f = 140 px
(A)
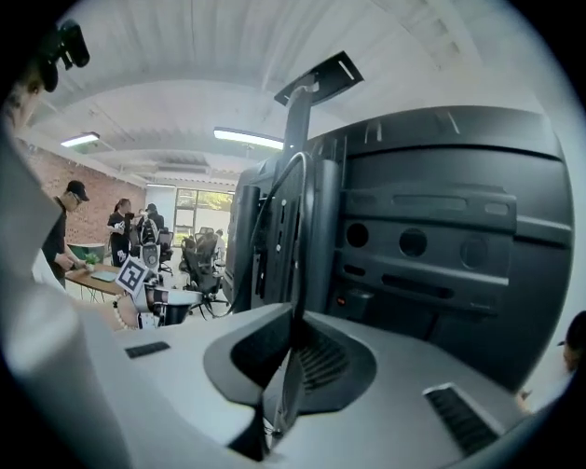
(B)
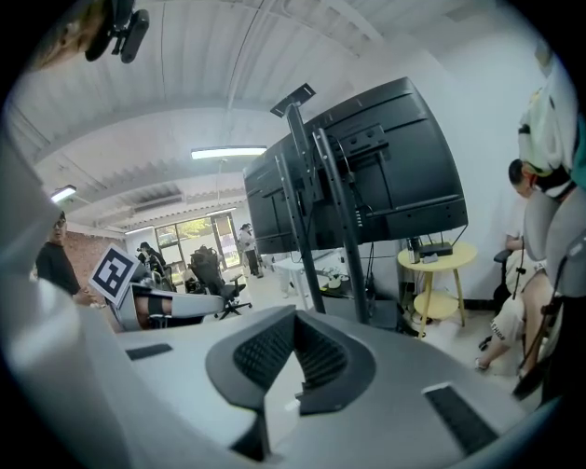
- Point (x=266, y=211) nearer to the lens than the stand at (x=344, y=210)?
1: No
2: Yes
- 1
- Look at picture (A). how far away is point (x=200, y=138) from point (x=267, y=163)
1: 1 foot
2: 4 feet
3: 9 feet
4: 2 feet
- 3
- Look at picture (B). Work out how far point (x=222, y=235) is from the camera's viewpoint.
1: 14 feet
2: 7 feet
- 1
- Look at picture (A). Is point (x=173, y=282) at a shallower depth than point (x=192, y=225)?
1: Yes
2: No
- 1
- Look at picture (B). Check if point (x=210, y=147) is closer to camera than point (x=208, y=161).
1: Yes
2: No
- 1
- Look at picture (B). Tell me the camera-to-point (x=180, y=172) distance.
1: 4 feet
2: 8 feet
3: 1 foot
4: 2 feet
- 2
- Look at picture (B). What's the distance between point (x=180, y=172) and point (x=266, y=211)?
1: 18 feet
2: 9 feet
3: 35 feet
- 2
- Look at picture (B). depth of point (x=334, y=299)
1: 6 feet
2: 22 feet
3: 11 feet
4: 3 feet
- 4
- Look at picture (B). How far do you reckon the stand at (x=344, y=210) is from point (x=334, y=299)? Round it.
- 2 feet.
